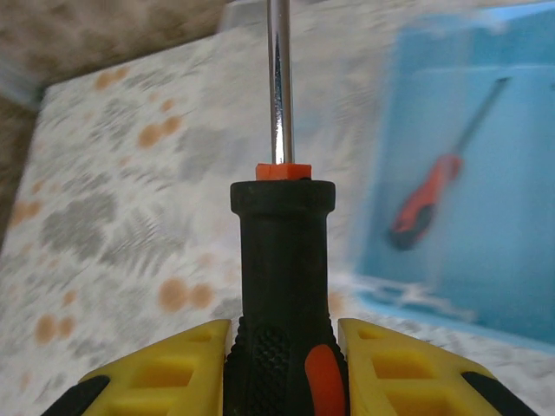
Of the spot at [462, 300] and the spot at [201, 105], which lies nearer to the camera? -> the spot at [462, 300]
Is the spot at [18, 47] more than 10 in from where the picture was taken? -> yes
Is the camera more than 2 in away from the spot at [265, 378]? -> yes
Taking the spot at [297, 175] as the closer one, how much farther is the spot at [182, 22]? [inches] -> 17.2 in
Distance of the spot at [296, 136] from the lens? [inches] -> 15.8 in
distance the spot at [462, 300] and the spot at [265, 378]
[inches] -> 10.8 in
